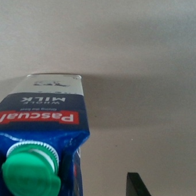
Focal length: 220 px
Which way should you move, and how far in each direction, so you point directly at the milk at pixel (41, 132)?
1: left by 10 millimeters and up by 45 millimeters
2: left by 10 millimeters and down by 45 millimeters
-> 1
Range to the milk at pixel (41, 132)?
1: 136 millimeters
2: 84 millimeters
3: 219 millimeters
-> 1
